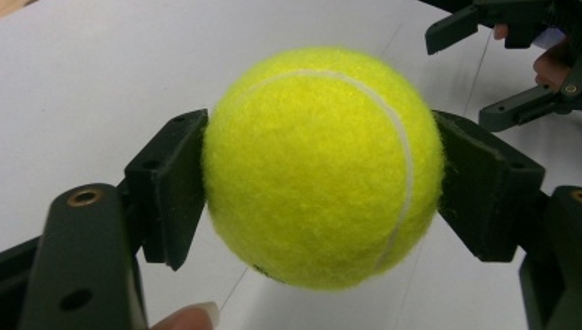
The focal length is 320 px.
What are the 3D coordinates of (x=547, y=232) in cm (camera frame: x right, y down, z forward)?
(5.5, 1.5, 6.9)

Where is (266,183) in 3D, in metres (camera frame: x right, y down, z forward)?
(-0.006, 0.005, 0.079)

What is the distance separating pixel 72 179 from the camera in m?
0.209

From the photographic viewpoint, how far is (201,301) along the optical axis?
0.182 metres

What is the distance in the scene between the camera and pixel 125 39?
28.5 centimetres

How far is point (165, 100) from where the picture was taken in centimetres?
25.4

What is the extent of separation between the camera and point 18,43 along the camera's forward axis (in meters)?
0.267

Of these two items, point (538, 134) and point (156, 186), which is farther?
point (538, 134)

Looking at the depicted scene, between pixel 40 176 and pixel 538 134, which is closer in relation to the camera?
pixel 40 176

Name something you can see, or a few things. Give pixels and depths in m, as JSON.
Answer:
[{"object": "ball", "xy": [318, 164], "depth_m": 0.075}]

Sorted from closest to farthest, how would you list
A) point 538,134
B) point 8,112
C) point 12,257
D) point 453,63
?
1. point 12,257
2. point 8,112
3. point 538,134
4. point 453,63

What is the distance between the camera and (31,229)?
190 millimetres

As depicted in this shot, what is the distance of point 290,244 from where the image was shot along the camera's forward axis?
82mm

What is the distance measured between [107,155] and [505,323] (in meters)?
0.281

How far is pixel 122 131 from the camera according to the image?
9.19 inches

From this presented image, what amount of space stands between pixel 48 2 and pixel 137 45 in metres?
0.103

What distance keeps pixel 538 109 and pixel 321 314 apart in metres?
0.181

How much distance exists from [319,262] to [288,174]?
24mm
